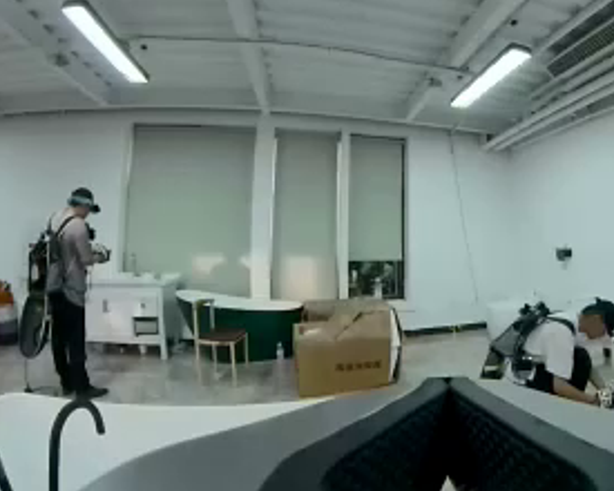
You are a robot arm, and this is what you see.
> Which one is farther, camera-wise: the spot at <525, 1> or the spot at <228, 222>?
the spot at <228, 222>
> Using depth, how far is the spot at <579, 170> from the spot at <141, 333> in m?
4.98m
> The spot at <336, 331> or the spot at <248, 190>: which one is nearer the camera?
the spot at <336, 331>
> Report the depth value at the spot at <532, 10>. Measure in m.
1.71m
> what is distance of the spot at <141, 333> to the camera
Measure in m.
3.69m
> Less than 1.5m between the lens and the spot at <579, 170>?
no
